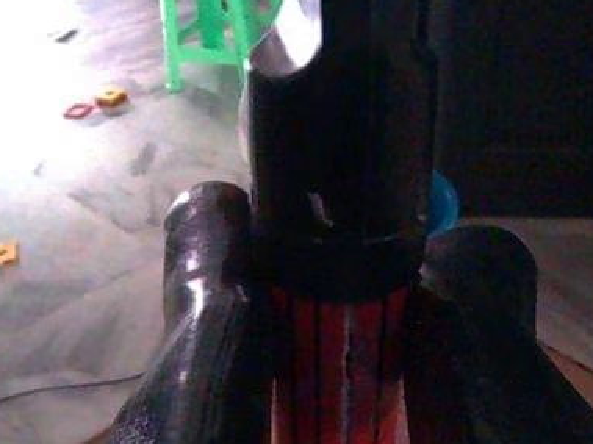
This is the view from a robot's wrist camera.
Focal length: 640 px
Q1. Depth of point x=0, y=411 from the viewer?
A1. 103.1 centimeters

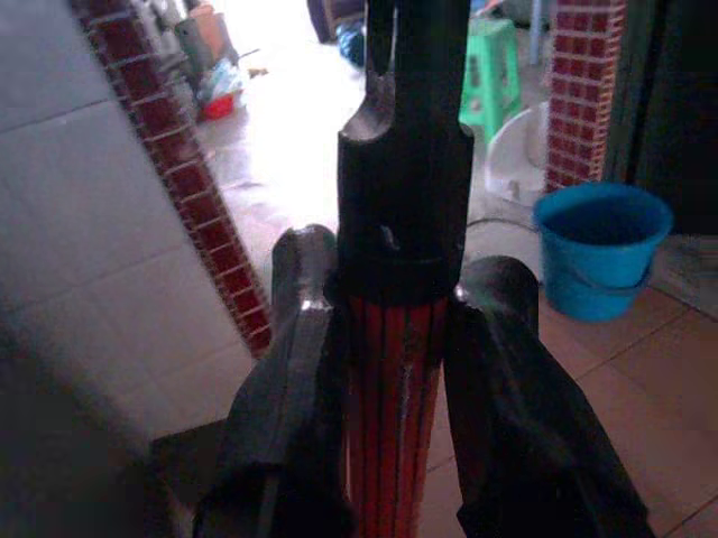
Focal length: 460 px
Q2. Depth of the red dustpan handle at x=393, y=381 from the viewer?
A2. 9.0 centimeters

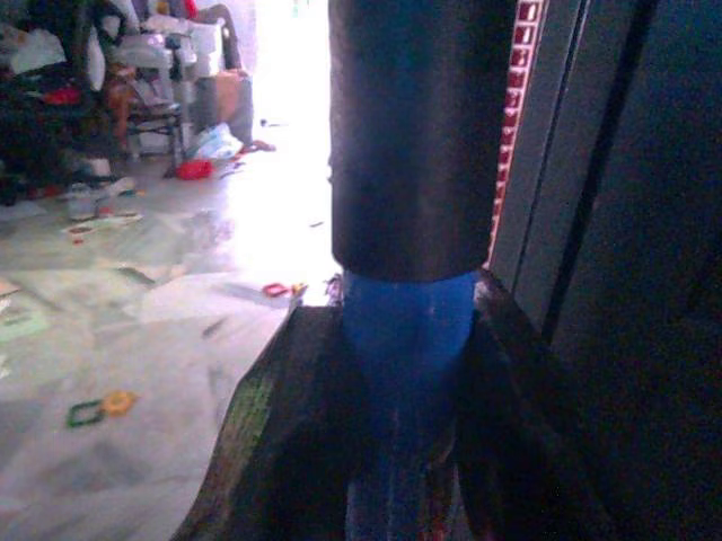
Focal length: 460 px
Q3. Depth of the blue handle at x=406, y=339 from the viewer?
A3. 6.6 centimeters

